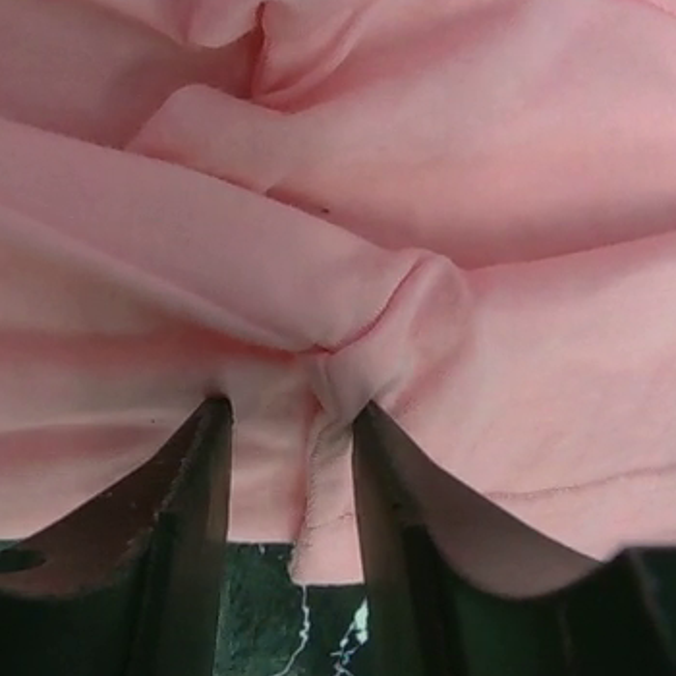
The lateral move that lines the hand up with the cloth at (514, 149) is 4.4 cm right.
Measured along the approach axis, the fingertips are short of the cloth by 3.8 cm.
